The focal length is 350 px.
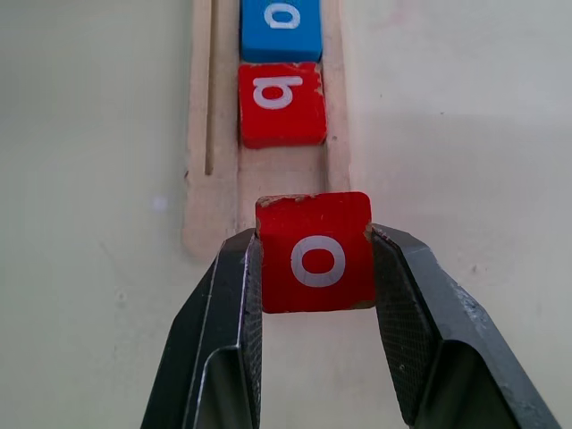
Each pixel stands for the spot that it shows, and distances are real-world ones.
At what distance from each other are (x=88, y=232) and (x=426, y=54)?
0.503 ft

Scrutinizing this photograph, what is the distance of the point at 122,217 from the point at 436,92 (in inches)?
5.27

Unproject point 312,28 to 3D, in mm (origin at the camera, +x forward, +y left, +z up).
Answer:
(137, -12, 73)

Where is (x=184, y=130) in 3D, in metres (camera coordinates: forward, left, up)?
(0.135, 0.037, 0.032)

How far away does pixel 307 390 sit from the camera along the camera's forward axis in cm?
11.5

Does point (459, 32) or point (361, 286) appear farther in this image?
point (459, 32)

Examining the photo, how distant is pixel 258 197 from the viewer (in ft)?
0.414

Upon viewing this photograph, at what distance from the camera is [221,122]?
0.427ft

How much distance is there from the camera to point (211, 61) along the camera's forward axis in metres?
0.137

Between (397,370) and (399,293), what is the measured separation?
0.71 inches

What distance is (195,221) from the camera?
0.396 feet

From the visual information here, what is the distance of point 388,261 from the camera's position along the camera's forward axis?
0.267 feet

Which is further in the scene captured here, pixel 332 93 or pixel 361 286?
pixel 332 93

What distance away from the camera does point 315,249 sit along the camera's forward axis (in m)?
0.092

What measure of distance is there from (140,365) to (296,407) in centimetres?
5.3

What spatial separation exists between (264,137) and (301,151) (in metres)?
0.016

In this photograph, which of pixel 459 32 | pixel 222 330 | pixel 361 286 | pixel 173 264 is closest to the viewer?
pixel 222 330

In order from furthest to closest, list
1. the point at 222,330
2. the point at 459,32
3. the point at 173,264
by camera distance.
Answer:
the point at 459,32
the point at 173,264
the point at 222,330

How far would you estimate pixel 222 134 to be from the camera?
129mm

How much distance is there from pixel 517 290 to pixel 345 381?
0.235 feet

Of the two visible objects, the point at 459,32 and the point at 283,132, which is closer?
the point at 283,132

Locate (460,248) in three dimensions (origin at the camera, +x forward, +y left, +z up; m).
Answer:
(0.131, -0.066, -0.013)

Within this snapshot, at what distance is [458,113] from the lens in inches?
5.69
